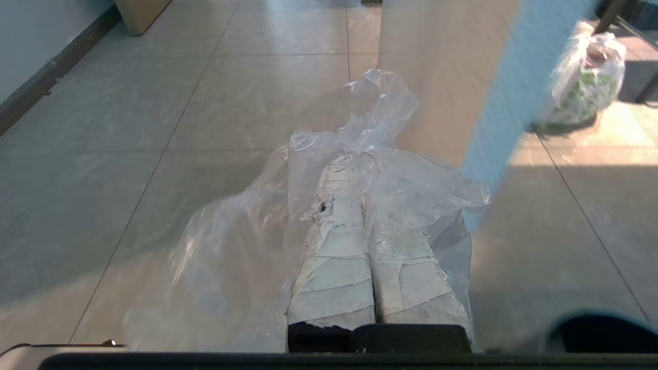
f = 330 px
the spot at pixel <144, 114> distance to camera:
1200 millimeters
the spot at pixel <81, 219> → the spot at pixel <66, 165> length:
261 millimeters
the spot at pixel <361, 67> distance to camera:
1371 millimeters
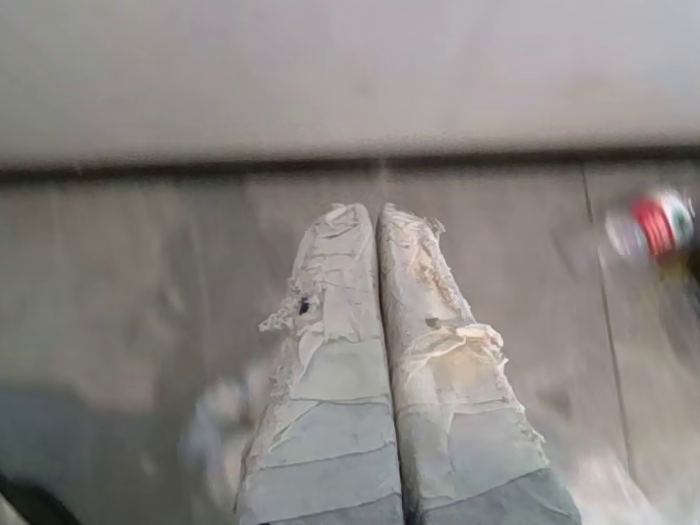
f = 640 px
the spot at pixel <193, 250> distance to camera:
711 millimeters
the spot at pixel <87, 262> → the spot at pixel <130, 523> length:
284 millimeters
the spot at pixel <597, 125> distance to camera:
692 millimeters
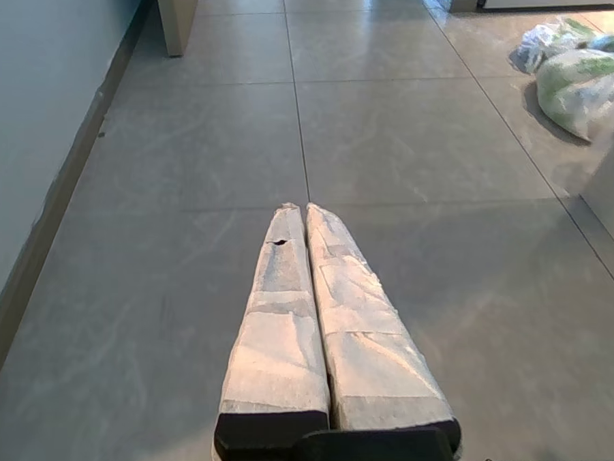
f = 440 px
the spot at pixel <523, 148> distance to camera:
1289 millimeters
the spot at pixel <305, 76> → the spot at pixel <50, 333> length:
1149 millimeters
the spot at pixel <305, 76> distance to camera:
1544 millimeters
